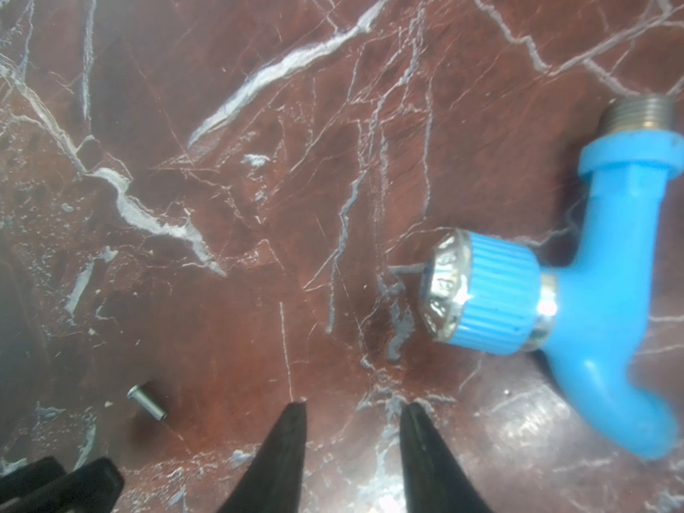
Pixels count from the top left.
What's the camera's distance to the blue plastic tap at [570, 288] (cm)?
9.0
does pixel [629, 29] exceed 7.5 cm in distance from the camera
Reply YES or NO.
YES.
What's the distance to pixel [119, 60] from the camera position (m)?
0.187
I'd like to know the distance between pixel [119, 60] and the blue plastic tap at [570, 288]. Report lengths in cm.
26.7
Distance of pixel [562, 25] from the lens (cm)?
12.0
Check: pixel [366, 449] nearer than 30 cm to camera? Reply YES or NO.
YES.
